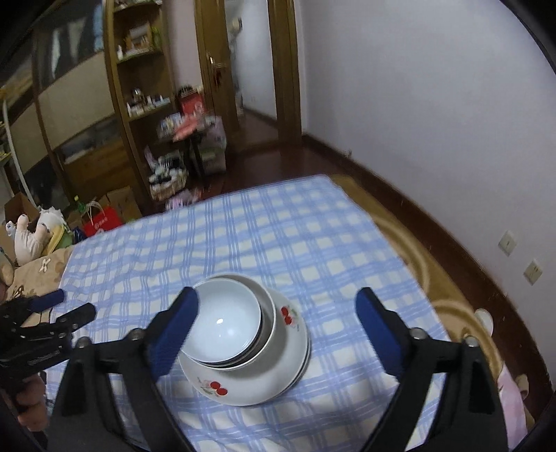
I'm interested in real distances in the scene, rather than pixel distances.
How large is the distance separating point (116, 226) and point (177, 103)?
1.114 meters

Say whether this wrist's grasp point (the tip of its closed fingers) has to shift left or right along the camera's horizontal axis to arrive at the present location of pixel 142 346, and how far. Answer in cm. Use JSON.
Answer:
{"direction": "left", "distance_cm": 5.0}

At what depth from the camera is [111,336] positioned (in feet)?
0.917

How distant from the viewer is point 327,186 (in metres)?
0.592

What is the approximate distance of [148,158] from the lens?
1310mm

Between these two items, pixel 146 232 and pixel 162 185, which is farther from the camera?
pixel 162 185

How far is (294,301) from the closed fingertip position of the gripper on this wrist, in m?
0.215

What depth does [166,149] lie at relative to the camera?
142.9 centimetres

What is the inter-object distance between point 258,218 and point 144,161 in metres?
1.280

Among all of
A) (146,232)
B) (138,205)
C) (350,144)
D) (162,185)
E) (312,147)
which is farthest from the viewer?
(312,147)

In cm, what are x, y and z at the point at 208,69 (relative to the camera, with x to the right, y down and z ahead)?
(-59.7, -140.7, 140.3)

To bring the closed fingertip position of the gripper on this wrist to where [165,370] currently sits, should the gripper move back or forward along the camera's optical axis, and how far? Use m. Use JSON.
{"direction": "back", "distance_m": 0.067}

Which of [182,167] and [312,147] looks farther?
[312,147]

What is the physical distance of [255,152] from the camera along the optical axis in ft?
6.803

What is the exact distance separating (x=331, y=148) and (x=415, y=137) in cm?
93.6

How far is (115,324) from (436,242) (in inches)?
53.85

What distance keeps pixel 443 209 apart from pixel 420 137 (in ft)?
1.347

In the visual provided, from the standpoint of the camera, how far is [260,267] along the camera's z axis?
38.7 centimetres

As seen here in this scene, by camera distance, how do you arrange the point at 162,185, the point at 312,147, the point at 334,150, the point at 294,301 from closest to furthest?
the point at 294,301 < the point at 162,185 < the point at 334,150 < the point at 312,147

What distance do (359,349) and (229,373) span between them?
186mm

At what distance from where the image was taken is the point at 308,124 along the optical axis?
203.4 cm

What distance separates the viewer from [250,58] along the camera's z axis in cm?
151.8

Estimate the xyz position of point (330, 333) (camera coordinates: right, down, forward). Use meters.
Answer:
(0.078, 0.150, 0.282)

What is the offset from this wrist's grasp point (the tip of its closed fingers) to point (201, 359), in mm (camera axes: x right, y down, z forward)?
(-84, 103, 62)

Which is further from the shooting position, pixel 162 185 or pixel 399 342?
pixel 162 185

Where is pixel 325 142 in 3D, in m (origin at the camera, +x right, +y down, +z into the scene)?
(0.456, -0.828, 1.863)

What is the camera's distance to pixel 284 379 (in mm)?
222
